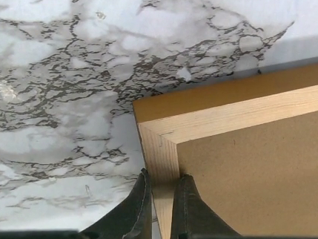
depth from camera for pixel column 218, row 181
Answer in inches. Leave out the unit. 6.7
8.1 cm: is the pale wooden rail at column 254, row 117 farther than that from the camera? yep
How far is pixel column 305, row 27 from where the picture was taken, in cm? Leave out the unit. 14.3
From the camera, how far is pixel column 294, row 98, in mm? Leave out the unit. 132
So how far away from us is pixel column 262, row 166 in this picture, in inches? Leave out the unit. 6.8
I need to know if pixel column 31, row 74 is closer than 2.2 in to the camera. nope
